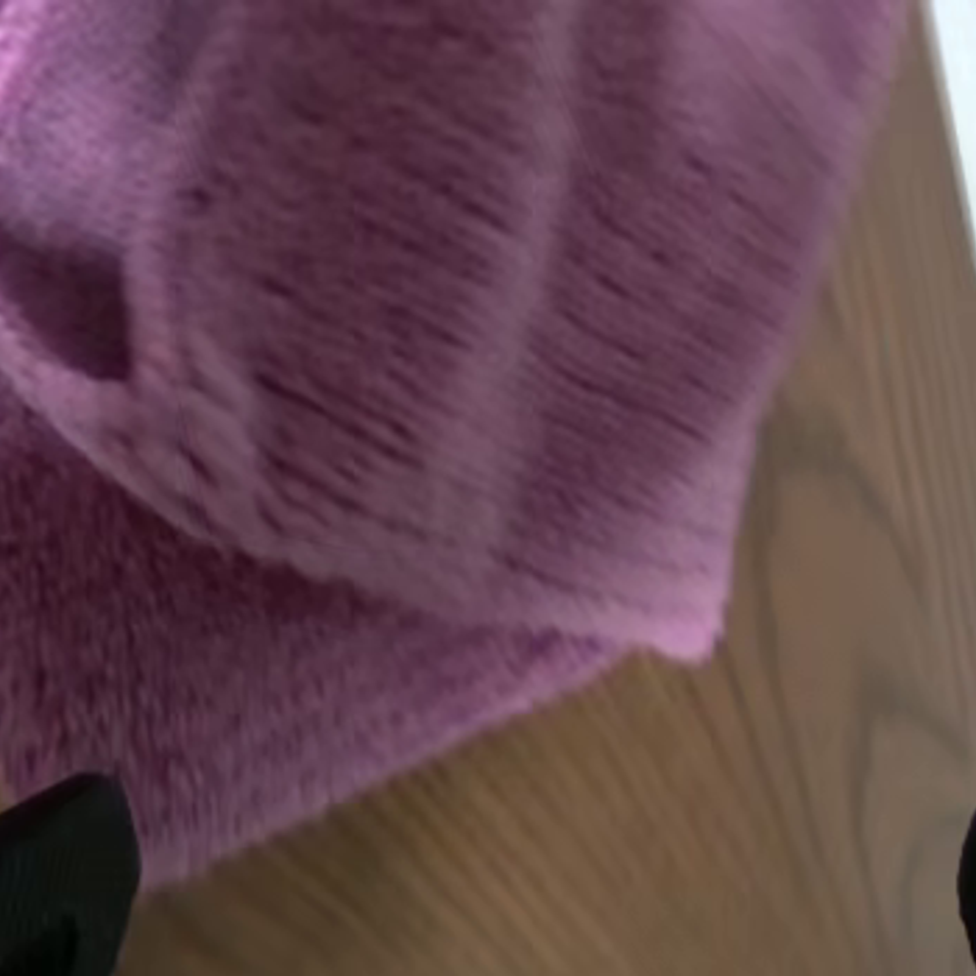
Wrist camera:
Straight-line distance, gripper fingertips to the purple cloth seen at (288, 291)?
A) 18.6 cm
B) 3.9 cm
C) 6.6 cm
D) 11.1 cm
C
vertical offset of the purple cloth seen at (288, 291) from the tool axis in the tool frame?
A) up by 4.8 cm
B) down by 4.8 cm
A
